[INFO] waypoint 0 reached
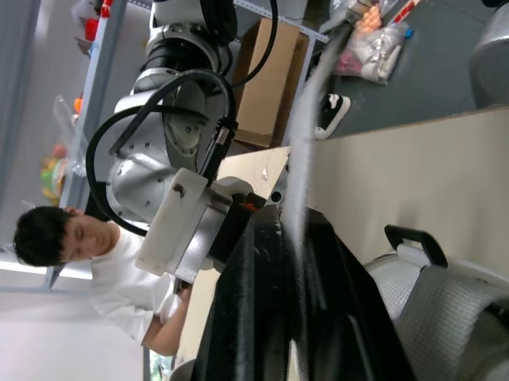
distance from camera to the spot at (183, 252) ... 0.141 meters.
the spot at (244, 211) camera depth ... 0.154 meters.
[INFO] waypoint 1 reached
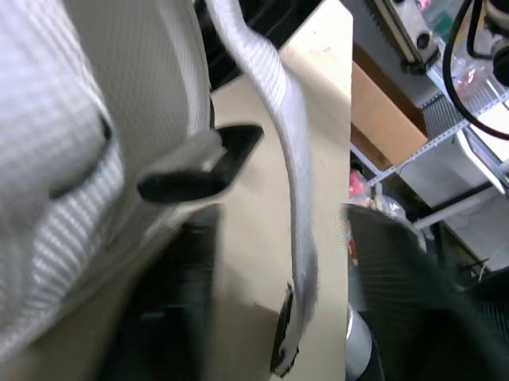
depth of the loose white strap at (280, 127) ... 0.054 meters.
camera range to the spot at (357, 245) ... 0.083 meters.
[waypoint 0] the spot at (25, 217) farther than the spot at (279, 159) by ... 0.517 meters.
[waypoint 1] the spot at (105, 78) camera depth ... 0.062 meters.
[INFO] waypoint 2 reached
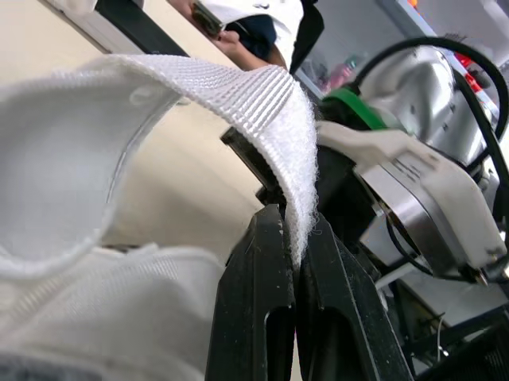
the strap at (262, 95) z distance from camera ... 0.071 meters.
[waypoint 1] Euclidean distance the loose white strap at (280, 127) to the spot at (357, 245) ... 0.045 meters.
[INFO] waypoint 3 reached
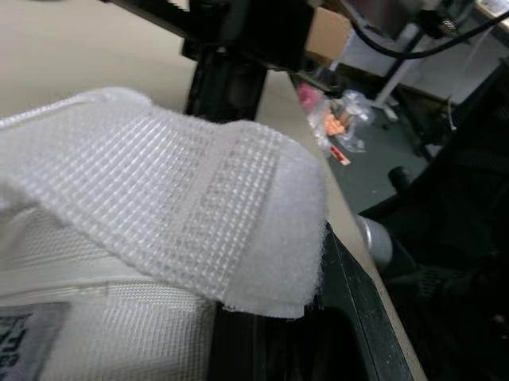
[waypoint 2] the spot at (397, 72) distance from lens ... 0.168 meters.
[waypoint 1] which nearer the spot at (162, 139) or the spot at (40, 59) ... The spot at (40, 59).
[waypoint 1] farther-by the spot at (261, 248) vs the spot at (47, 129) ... 0.063 meters.
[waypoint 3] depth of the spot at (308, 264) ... 0.063 meters.
